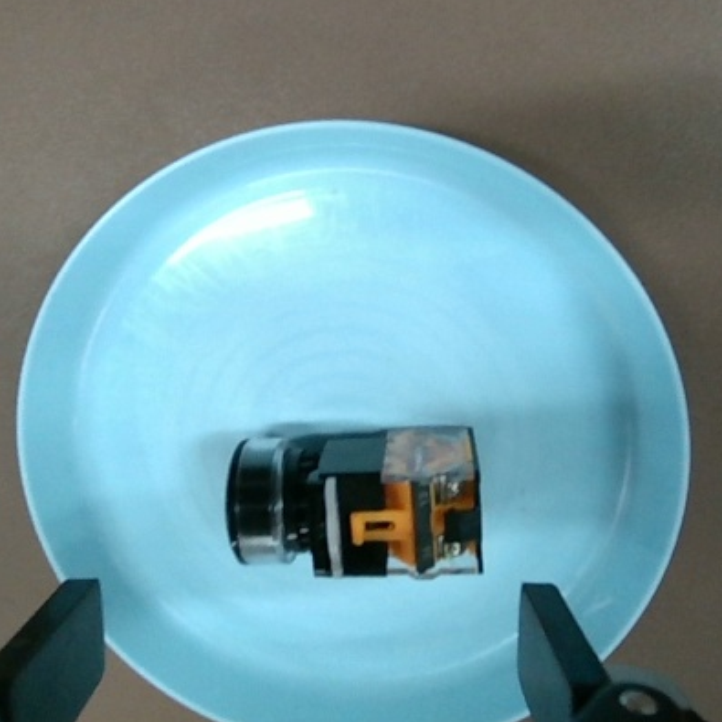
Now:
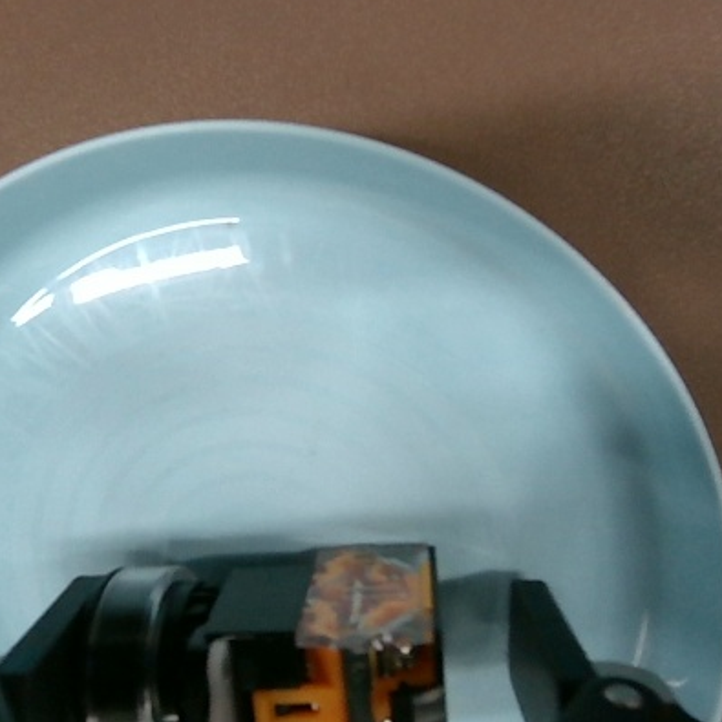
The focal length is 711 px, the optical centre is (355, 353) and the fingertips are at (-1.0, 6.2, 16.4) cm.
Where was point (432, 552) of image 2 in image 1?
[470, 430]
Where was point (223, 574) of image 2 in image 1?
[322, 444]
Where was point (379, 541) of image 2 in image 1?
[432, 424]
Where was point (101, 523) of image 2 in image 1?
[231, 408]
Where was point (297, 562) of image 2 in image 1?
[374, 436]
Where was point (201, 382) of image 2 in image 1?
[309, 306]
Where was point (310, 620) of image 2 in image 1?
[389, 467]
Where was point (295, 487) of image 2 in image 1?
[374, 382]
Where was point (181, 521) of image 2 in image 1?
[289, 408]
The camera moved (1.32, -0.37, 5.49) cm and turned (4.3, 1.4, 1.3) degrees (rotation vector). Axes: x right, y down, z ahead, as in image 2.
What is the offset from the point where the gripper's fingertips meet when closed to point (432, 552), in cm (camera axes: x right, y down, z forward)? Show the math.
Same point in image 1: (470, 430)
Lens distortion: small
With the camera's turn undone = (470, 430) rotated by (-4.3, -1.4, -1.3) degrees = (456, 482)
Parallax in y = 482 - 552 = -70 px
Pixels from centre = 482 - 353 = 129 px
Depth = (focal length · move down - pixels from centre · move ahead) / parallax = (711 · (-0.37) - 129 · 5.49) / (-70) = (-263.07 - 708.21) / (-70) = -971.28 / (-70) = 13.9 cm
Right of the camera = (x - centre x) · depth / focal length = (432 - 355) · 13.9 / 711 = 1.5 cm
Down from the camera = (y - centre y) · depth / focal length = (552 - 353) · 13.9 / 711 = 3.9 cm
From the fingertips = (right, down, depth) - fingertips = (1.5, 3.9, 13.9) - (-1.0, 6.2, 16.4) = (2.5, -2.3, -2.5) cm
Between the fingers? no
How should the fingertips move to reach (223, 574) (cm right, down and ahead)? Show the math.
Same point in image 1: (322, 444)
Lens distortion: small
With the camera's turn undone = (322, 444) rotated by (-4.3, -1.4, -1.3) degrees = (307, 500)
Parallax in x = 307 - 223 = 84 px
Pixels from centre = 307 - 355 = -48 px
Depth = (focal length · move right - pixels from centre · move ahead) / parallax = (711 · 1.32 - (-48) · 5.49) / 84 = (938.52 - (-263.52)) / 84 = 1202.04 / 84 = 14.3 cm
Right of the camera = (x - centre x) · depth / focal length = (223 - 355) · 14.3 / 711 = -2.7 cm
Down from the camera = (y - centre y) · depth / focal length = (574 - 353) · 14.3 / 711 = 4.4 cm
From the fingertips = (right, down, depth) - fingertips = (-2.7, 4.4, 14.3) - (-1.0, 6.2, 16.4) = (-1.7, -1.8, -2.1) cm
Between the fingers? no
